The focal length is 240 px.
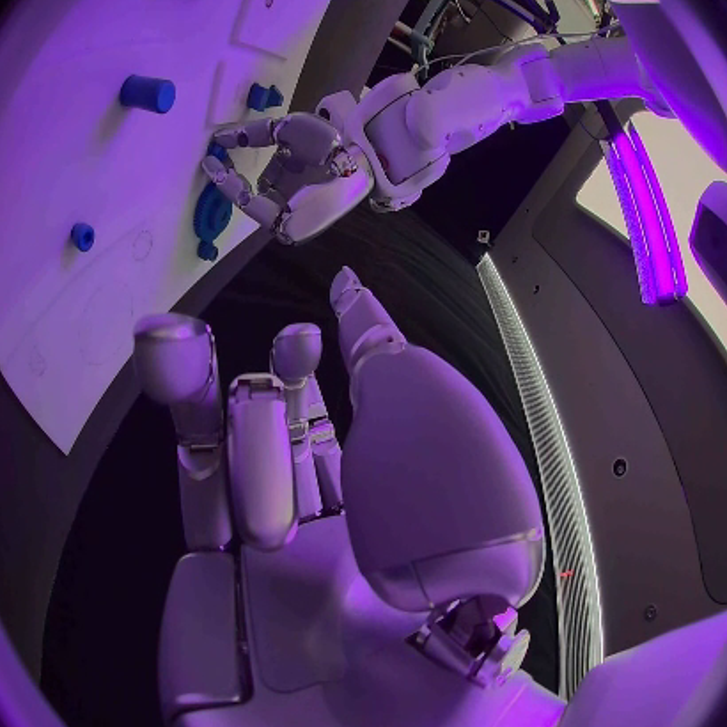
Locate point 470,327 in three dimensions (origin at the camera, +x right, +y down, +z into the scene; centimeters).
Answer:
(81.8, -22.7, 171.9)

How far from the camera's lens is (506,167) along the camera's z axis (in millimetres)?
1999

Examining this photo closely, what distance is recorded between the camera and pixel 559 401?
1.310m

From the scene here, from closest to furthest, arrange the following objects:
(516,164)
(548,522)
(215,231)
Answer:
(215,231)
(548,522)
(516,164)

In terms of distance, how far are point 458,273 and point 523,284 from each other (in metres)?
0.645

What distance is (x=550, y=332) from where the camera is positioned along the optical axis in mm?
1527

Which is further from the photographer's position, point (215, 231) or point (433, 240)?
point (433, 240)

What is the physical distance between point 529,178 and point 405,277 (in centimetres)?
204.5

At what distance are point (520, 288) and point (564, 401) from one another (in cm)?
104.7

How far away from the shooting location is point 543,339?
5.163 ft

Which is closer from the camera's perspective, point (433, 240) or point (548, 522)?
point (548, 522)

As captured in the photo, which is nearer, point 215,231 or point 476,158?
point 215,231

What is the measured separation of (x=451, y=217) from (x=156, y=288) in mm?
2902

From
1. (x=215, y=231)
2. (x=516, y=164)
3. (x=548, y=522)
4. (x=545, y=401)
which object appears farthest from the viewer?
(x=516, y=164)

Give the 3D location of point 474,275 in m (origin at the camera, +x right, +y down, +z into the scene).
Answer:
(1.239, -0.795, 2.459)

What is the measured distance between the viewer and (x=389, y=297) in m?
1.274

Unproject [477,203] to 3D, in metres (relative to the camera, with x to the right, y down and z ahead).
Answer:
(1.295, -1.470, 2.325)

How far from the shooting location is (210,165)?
0.171 meters

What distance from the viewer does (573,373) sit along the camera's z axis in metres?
1.257

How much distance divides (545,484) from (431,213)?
7.864ft

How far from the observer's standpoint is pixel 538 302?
171.5cm

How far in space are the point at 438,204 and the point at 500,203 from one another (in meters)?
0.741

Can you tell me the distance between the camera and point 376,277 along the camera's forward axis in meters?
1.307
